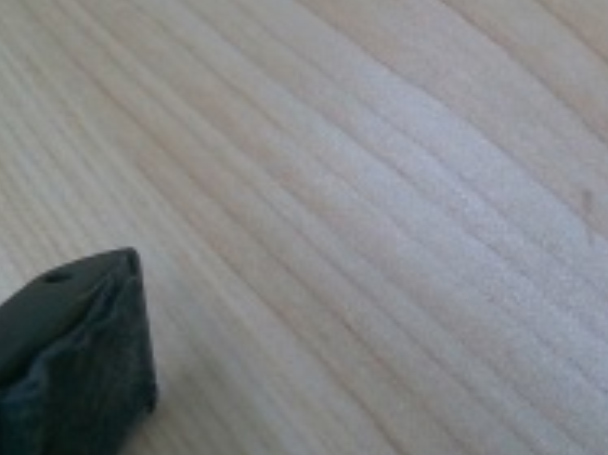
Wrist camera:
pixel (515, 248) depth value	10.6 centimetres
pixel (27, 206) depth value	11.9 centimetres
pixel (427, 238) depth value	10.8 centimetres
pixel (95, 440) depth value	7.7 centimetres
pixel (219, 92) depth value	12.6 centimetres
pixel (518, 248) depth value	10.6 centimetres
